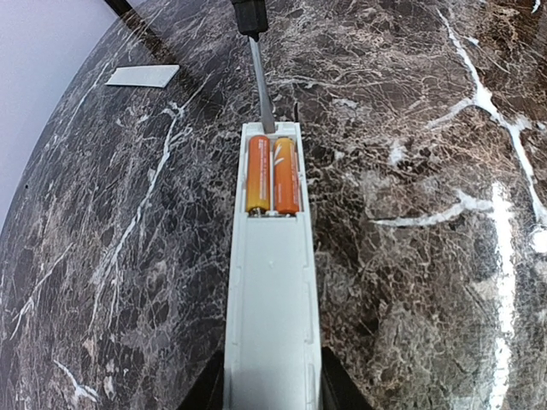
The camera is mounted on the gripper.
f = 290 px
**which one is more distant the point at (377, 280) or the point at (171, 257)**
Of the point at (377, 280) and the point at (171, 257), the one with the larger depth is the point at (171, 257).

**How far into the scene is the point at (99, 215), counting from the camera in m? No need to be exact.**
From the viewpoint of this photo, the point at (99, 215) is 0.22 m away.

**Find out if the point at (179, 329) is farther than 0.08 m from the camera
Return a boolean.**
True

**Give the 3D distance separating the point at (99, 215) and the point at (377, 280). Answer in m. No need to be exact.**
The Euclidean distance from the point at (99, 215) to the point at (377, 280) measures 0.21 m.

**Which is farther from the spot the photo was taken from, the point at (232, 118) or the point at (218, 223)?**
Between the point at (232, 118) and the point at (218, 223), the more distant from the lens is the point at (232, 118).

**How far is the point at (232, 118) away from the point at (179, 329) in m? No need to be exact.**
The distance from the point at (232, 118) to the point at (179, 329) is 0.14 m.

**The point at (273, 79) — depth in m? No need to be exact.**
The camera's distance to the point at (273, 79) comes out to 0.20 m.

